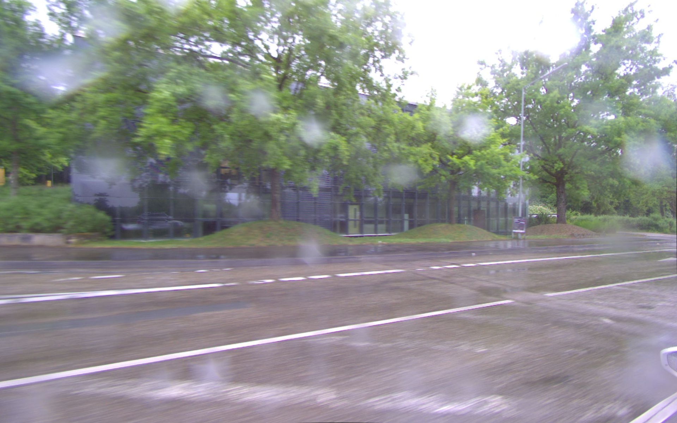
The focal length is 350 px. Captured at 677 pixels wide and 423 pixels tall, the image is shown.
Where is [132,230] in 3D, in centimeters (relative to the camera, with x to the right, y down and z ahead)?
(-1164, 89, 1931)

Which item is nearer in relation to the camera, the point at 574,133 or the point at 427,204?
the point at 574,133

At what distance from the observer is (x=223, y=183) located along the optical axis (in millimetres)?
21597

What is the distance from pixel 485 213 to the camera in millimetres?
33530

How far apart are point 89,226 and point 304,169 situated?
8.54 meters

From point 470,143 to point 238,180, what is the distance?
1404cm

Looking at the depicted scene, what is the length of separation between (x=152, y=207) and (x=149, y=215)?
1.43 feet

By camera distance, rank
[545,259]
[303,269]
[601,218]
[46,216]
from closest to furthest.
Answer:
1. [303,269]
2. [545,259]
3. [46,216]
4. [601,218]

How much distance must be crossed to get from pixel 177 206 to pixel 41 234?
27.7 feet

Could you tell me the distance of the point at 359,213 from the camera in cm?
2663

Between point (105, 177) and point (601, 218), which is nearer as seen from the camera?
point (105, 177)

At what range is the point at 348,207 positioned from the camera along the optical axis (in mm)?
26531

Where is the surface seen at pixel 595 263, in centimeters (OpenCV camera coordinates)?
(780, 144, 1064)

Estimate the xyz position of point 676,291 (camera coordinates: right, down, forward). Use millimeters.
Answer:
(6816, 1507, 7049)

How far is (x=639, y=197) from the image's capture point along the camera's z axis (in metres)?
51.0

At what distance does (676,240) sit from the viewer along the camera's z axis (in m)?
21.1

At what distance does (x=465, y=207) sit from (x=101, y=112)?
2893 centimetres

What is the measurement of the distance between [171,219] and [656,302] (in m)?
20.9

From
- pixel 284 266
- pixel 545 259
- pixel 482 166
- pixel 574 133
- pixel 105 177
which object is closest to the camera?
pixel 284 266

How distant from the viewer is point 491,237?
1956cm

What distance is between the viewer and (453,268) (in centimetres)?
909

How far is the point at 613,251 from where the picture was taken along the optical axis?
13.9 meters

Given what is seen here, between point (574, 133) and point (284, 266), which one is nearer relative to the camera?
point (284, 266)
